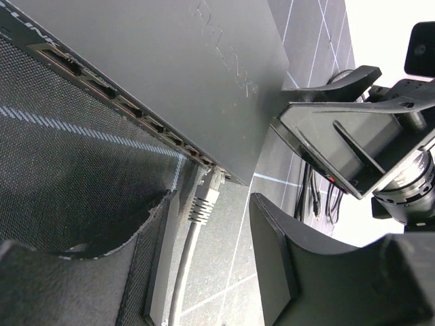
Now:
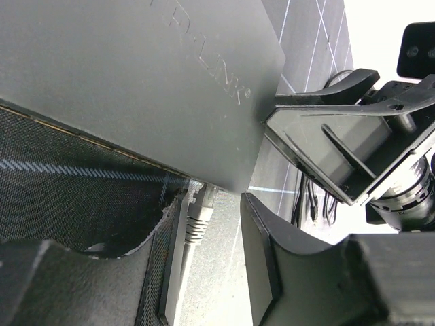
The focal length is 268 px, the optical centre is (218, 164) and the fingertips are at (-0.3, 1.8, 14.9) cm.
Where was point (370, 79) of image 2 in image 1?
[372, 76]
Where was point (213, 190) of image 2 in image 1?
[219, 175]
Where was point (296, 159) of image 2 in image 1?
[307, 154]
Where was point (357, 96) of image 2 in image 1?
[359, 91]
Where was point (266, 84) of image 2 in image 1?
[272, 81]
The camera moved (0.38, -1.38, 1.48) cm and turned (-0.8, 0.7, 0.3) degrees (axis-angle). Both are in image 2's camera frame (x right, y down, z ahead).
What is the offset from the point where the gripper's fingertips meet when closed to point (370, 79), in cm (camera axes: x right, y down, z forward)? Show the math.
Match in image 1: (372, 76)
Lens distortion: too large to triangulate
Depth by eye ≈ 21.1 cm
Right of the camera ≈ 12.2 cm
Down from the camera ≈ -6.8 cm
Offset = (right, down, depth) - fingertips = (12.2, -6.8, 21.1) - (-0.3, 1.8, 14.9) = (12.5, -8.6, 6.2) cm
Between the fingers? no
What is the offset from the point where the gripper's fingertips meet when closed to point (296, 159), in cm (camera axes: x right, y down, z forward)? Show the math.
Match in image 1: (307, 154)
Lens distortion: small
Without the rotation = (307, 154) rotated by (0.8, -0.7, -0.3) degrees = (303, 150)
Shift in y = 150 - 159 = -9 px, too small to triangulate
Depth by eye ≈ 21.7 cm
Right of the camera = (x - centre x) · depth / focal length = (296 - 218) · 21.7 / 268 = 6.3 cm
Down from the camera = (y - centre y) · depth / focal length = (159 - 164) · 21.7 / 268 = -0.4 cm
Offset = (right, down, depth) - fingertips = (6.3, -0.4, 21.7) - (-0.3, 1.8, 14.9) = (6.6, -2.2, 6.8) cm
Between the fingers? no
